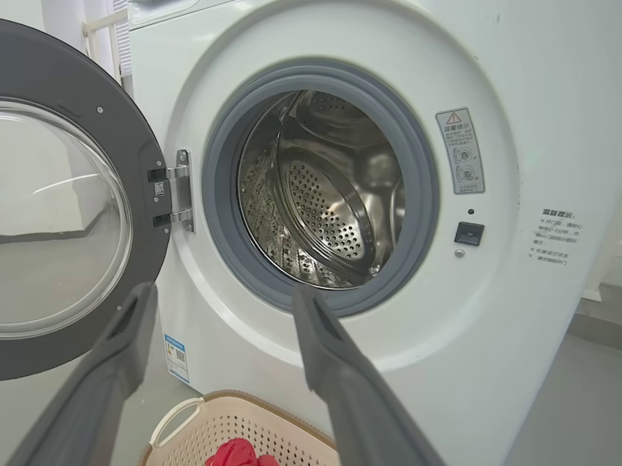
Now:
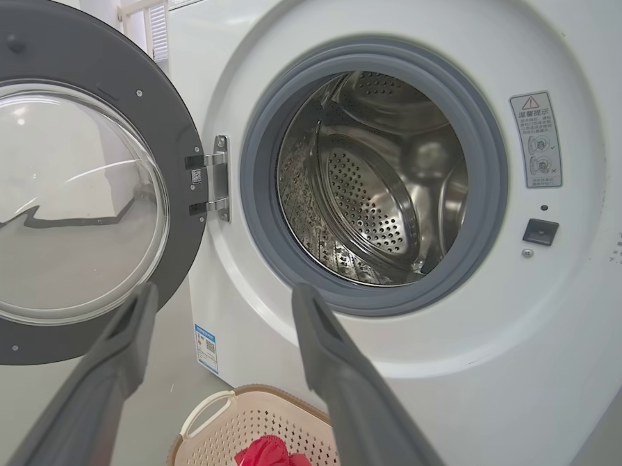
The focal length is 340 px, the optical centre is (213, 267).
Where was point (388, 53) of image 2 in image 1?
[330, 74]
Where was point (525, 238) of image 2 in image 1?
[457, 239]
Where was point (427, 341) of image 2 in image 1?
[379, 338]
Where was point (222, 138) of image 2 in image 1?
[184, 152]
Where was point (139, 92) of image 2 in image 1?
[100, 109]
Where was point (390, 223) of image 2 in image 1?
[348, 230]
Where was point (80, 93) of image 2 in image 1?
[41, 110]
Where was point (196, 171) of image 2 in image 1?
[159, 184]
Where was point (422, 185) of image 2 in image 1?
[375, 193]
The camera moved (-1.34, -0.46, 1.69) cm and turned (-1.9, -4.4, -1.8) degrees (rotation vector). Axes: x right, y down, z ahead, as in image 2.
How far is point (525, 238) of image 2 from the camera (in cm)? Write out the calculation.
Match in image 1: (457, 239)
Lens distortion: too large to triangulate
Depth by eye ≈ 30.8 cm
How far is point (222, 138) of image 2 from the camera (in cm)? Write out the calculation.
Match in image 1: (184, 152)
Lens distortion: small
Corrected for the turn = (184, 152) rotated by (1.9, 4.4, 1.8) degrees = (214, 139)
Disparity in x = 214 - 222 = -8 px, too small to triangulate
Depth by eye ≈ 53.5 cm
